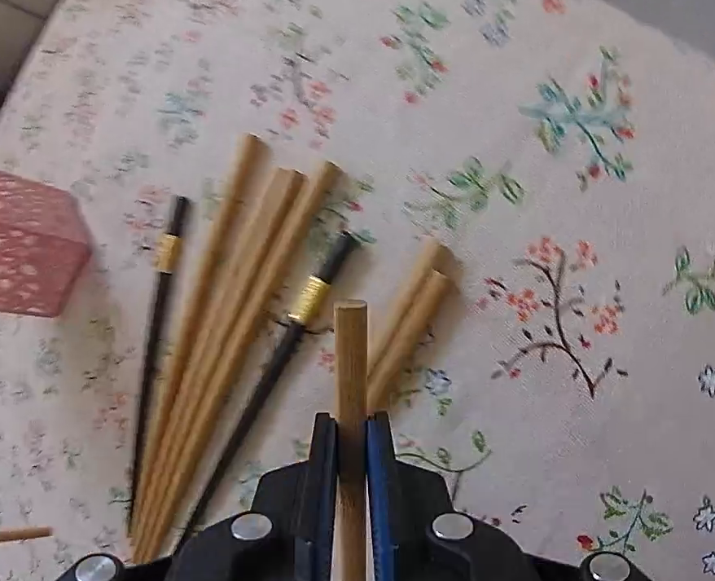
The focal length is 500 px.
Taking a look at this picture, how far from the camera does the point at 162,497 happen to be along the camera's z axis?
22.7cm

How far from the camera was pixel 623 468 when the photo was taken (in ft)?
0.46

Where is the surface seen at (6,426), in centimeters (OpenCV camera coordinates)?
(-29.4, 11.2, 33.5)

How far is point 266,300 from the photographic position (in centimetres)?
21.1

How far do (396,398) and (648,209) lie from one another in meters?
0.11

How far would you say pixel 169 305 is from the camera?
0.806ft

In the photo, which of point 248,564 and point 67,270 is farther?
point 67,270

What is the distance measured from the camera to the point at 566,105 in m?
0.16

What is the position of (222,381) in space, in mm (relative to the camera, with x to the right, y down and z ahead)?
(-59, 40, 214)

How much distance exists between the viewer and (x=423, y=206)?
18.6 centimetres

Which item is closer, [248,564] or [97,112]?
[248,564]

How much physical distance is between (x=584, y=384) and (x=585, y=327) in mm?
18

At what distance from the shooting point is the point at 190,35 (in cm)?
27.5

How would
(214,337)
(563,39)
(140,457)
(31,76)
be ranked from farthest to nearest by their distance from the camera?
(31,76), (140,457), (214,337), (563,39)

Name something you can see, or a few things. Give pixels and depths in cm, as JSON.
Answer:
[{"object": "floral tablecloth", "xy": [606, 226], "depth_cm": 15.2}, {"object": "pink holder", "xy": [3, 250], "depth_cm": 24.3}]

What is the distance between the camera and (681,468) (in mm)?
129

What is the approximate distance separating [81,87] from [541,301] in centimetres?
37.3
